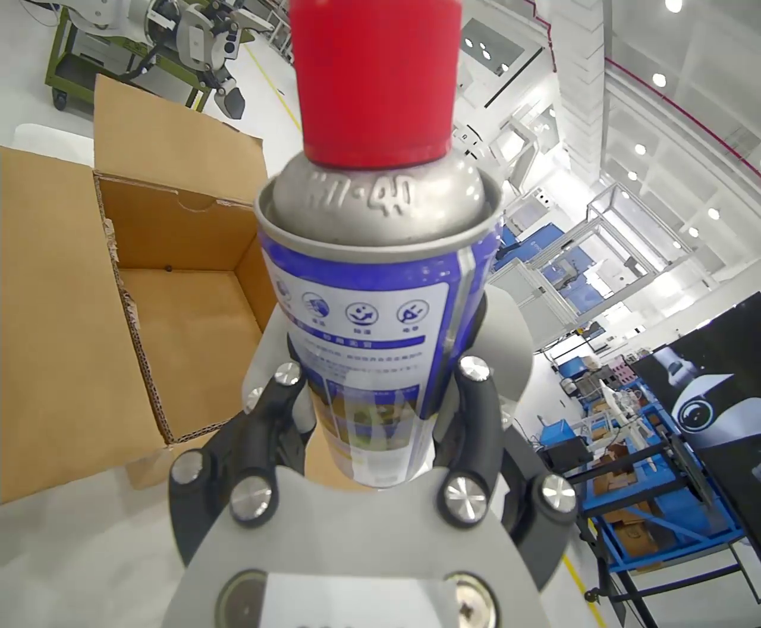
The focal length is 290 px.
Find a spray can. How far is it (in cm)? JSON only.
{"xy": [379, 223], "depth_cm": 5.6}
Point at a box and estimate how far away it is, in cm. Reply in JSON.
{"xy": [104, 386], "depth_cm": 18.9}
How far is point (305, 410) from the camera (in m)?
0.09
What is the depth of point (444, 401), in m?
0.10
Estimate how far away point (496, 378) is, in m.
0.09
